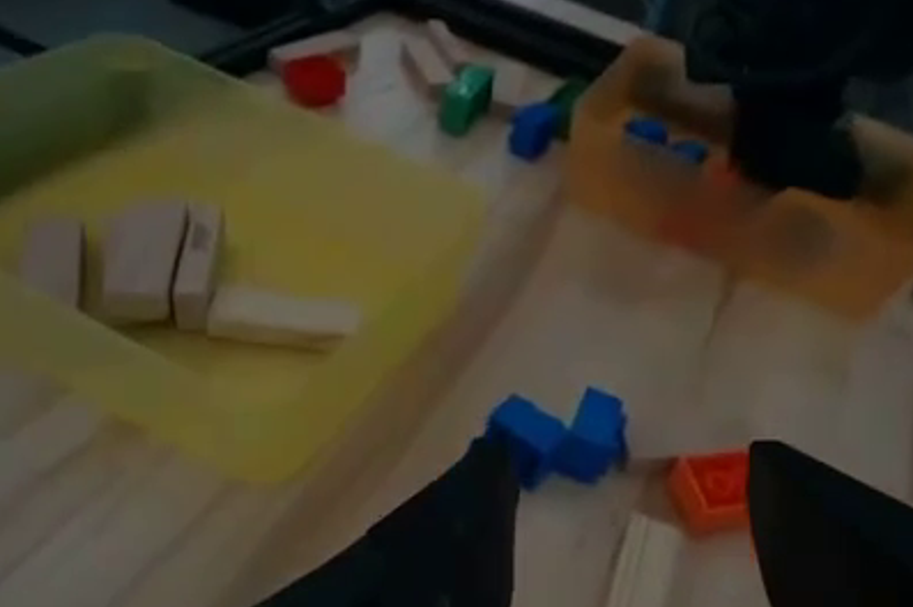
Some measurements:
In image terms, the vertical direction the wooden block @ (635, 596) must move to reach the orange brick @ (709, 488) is up.
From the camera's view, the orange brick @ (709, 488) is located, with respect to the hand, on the right.
